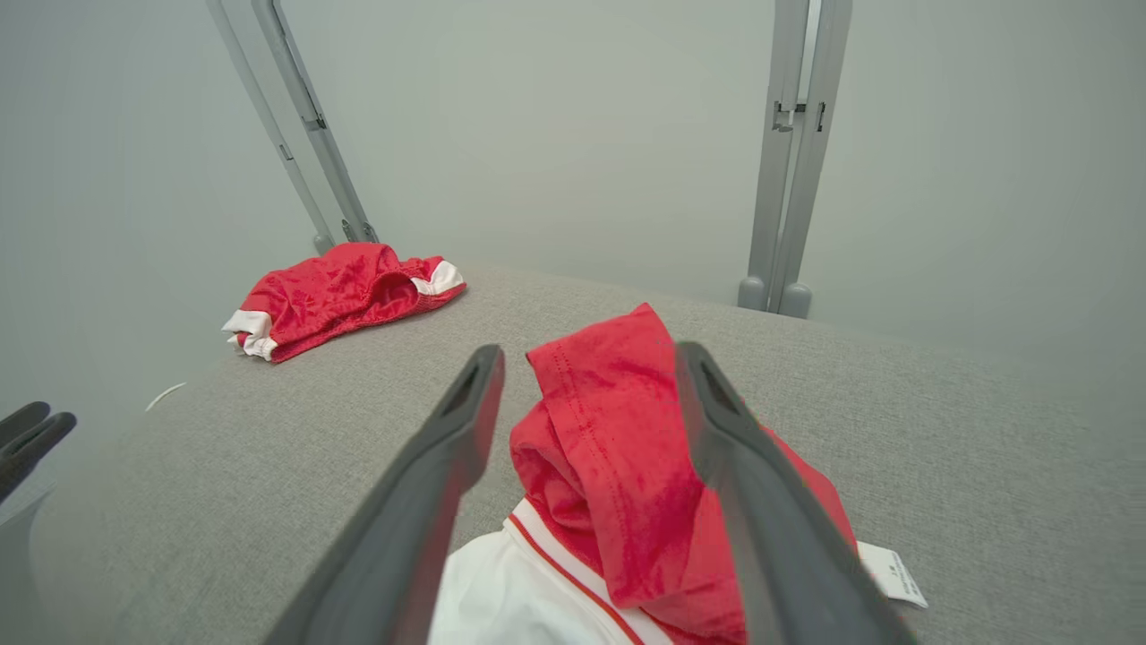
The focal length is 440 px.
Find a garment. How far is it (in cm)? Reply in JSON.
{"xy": [352, 289], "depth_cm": 51.5}
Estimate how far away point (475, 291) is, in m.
0.529
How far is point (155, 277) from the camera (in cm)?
83.4
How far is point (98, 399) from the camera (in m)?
0.784
